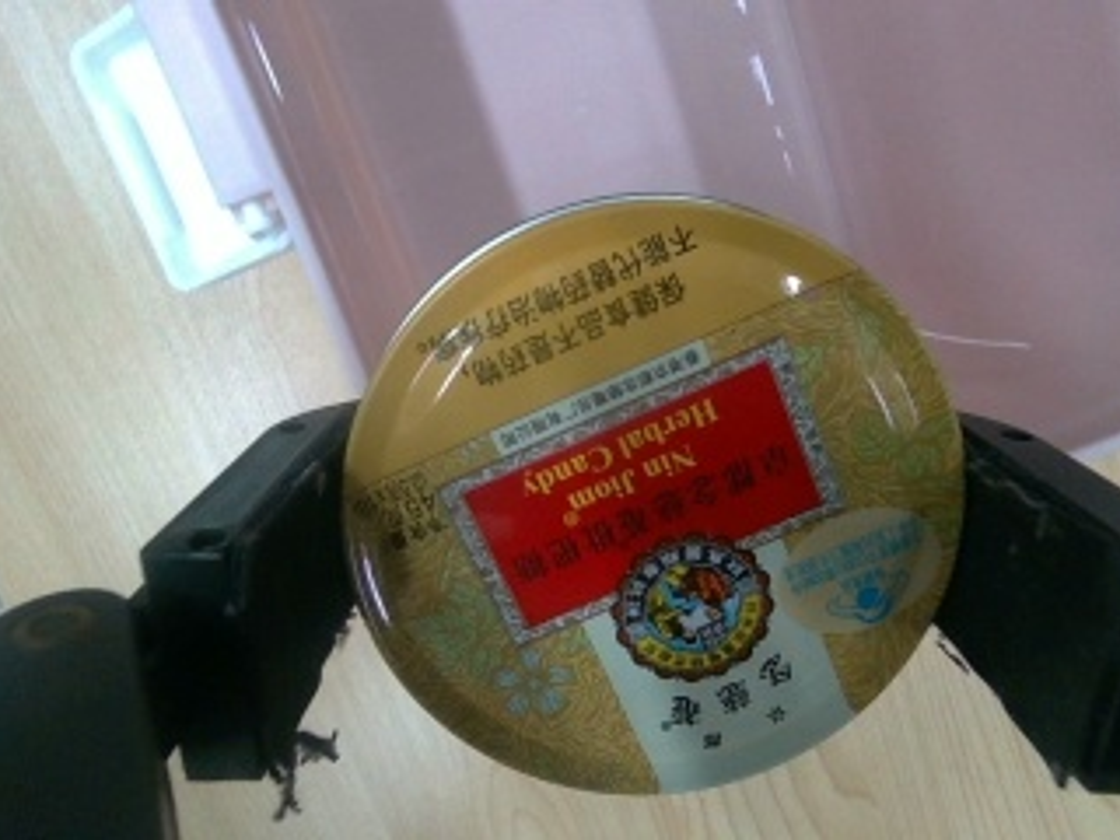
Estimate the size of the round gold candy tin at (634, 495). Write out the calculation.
Physical size ≈ 6.7 cm
Endpoints: (348, 495), (960, 495)
Apparent size = 960 - 348 = 612 px
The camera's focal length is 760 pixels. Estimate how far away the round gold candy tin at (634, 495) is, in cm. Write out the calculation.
Distance from the camera = focal length * physical size / apparent size = 760 * 6.7 / 612 = 8.3 cm
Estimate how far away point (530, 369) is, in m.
0.079
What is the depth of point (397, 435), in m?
0.080
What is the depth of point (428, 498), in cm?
8.1
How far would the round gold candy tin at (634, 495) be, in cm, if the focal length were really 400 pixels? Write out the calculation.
Distance from the camera = focal length * physical size / apparent size = 400 * 6.7 / 612 = 4.4 cm
